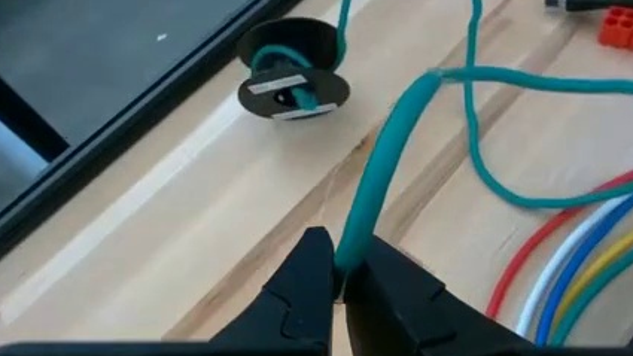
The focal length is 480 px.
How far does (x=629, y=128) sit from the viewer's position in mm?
262

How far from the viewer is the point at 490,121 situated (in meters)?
0.287

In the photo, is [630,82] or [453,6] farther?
[453,6]

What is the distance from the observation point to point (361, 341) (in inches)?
3.37

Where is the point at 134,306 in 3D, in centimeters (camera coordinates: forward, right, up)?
(27.4, -10.6, -7.5)

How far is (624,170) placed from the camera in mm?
250

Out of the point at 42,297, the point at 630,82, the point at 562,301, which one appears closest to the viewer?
the point at 562,301

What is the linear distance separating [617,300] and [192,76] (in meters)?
0.300

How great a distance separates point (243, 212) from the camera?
0.293 meters

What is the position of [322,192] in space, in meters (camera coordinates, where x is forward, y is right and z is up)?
(0.287, 0.003, -0.009)

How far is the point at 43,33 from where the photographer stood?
217.7cm

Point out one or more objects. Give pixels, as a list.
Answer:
- green cord (359, 216)

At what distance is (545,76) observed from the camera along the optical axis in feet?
0.969

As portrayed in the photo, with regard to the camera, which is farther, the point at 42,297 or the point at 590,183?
the point at 42,297

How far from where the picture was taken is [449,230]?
25.5cm

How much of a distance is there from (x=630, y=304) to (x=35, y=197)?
13.88 inches

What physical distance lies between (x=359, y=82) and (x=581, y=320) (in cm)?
19.2

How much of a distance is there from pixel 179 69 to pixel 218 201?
0.123m
